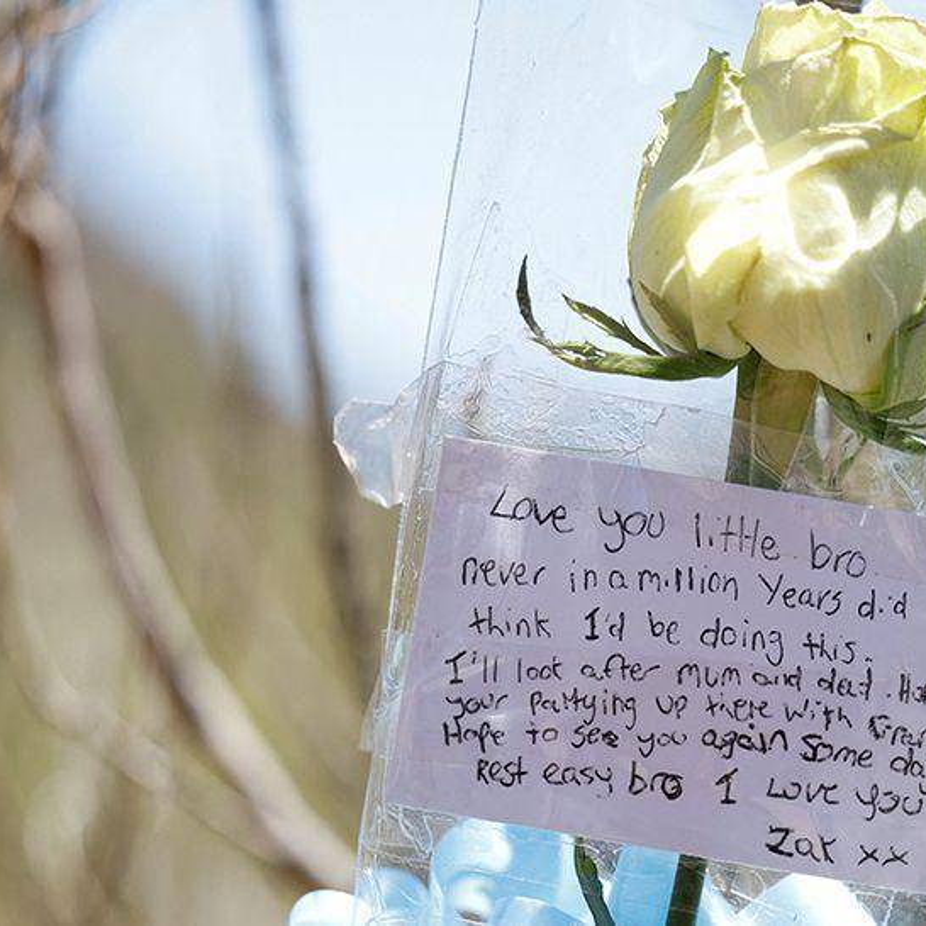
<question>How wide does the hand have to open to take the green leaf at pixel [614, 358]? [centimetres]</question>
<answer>0.8 centimetres</answer>
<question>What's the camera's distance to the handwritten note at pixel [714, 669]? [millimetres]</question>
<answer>404 millimetres</answer>
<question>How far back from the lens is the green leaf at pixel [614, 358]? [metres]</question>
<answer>0.398 metres</answer>
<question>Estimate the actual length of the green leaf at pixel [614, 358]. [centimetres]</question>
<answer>3.5 centimetres</answer>
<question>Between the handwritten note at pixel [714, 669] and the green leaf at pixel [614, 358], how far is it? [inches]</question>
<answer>2.2 inches</answer>
